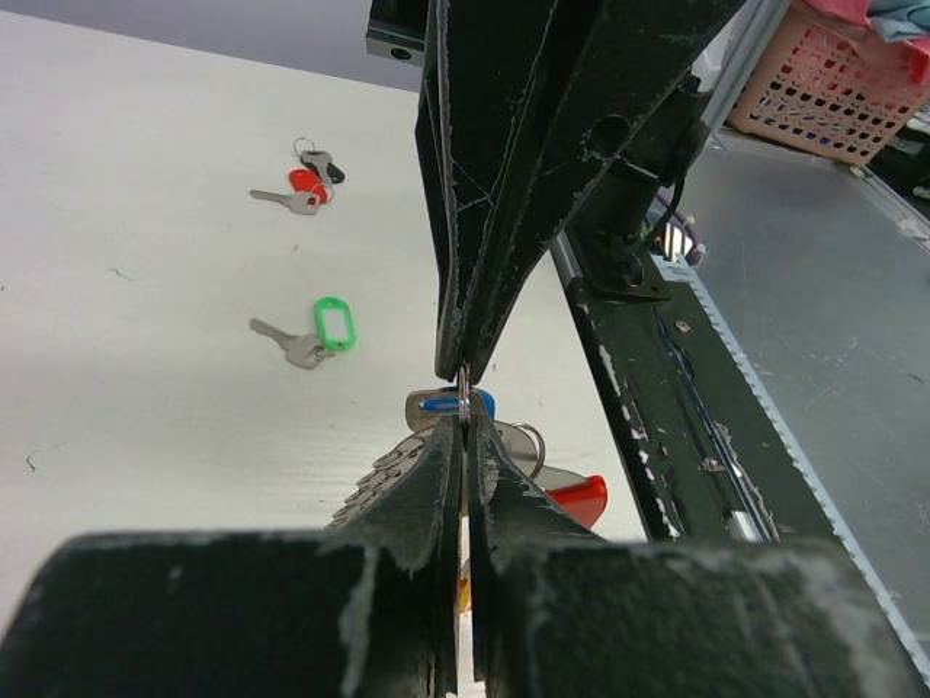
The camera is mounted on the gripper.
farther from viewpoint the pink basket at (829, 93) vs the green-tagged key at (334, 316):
the pink basket
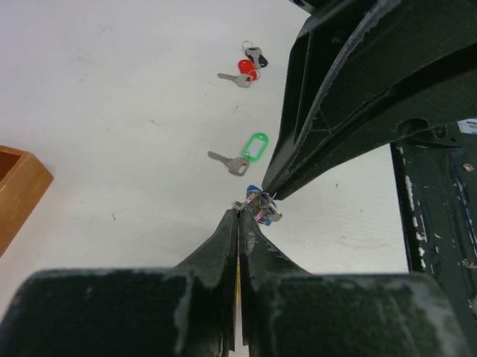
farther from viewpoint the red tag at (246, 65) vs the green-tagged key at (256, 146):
the red tag
